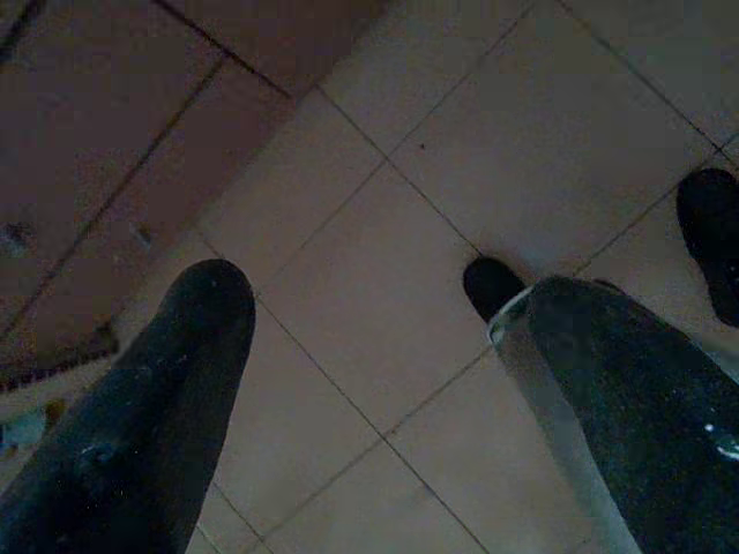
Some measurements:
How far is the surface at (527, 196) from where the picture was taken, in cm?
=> ~61.1 cm.
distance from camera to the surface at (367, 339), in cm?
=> ~68.6 cm.
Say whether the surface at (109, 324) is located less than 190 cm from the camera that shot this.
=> Yes.
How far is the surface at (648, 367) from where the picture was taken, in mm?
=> ~66 mm.
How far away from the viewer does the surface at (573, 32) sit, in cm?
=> ~56.6 cm.
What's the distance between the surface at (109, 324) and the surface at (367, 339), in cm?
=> ~43.1 cm.
